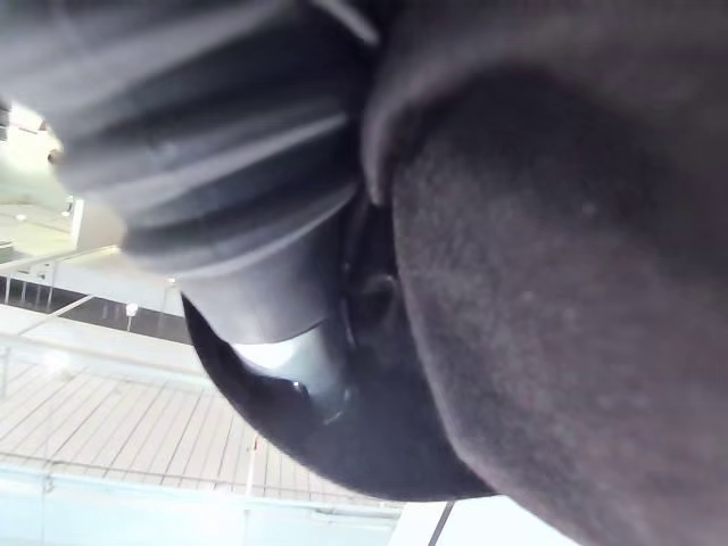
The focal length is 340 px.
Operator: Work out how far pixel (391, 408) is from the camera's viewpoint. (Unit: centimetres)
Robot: 11.9 centimetres
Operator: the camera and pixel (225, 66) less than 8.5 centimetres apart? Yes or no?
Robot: yes
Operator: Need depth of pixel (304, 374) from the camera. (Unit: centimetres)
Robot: 9.8 centimetres
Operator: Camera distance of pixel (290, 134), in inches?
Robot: 2.2 inches
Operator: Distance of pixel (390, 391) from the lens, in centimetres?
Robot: 11.9 centimetres
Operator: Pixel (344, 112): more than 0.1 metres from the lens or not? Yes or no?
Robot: no
